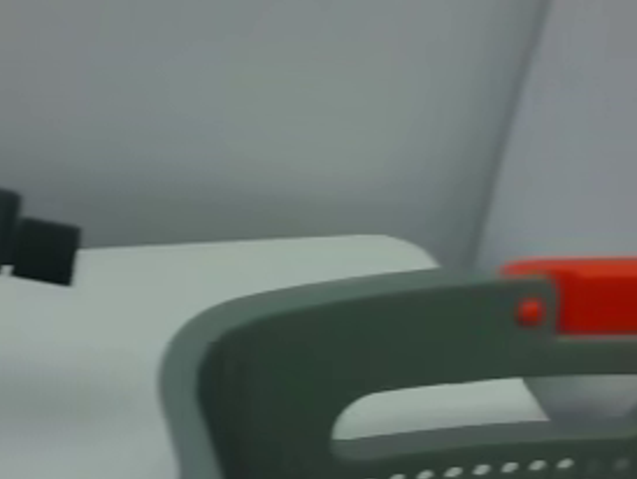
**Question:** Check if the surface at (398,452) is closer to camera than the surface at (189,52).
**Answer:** yes

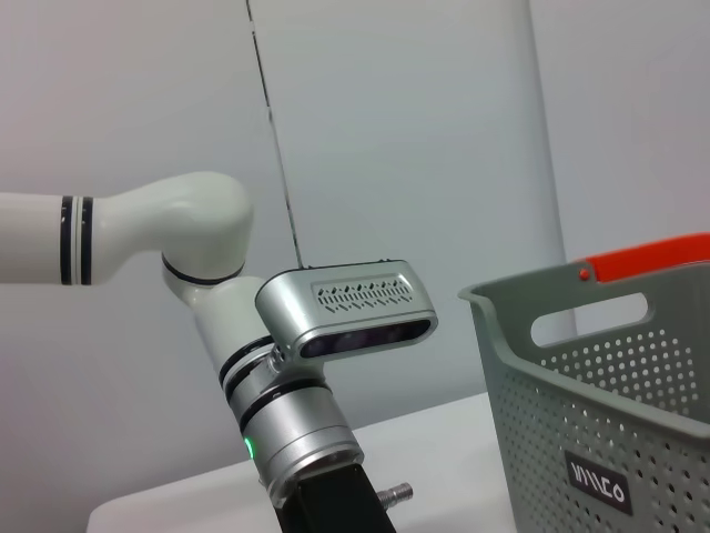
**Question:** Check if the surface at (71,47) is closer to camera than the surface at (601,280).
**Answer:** no

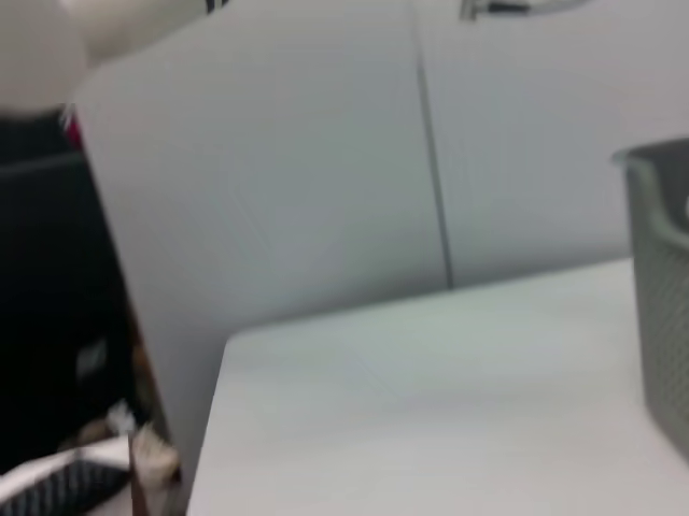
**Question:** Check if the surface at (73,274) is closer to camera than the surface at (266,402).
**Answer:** no

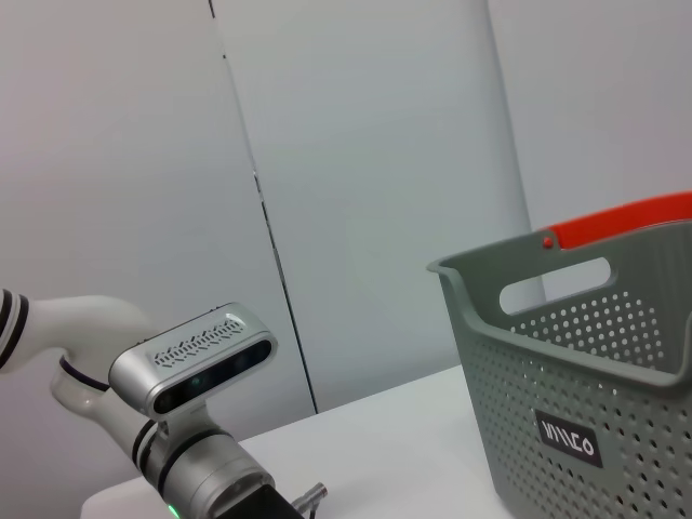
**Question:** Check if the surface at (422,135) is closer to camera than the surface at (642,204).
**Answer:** no

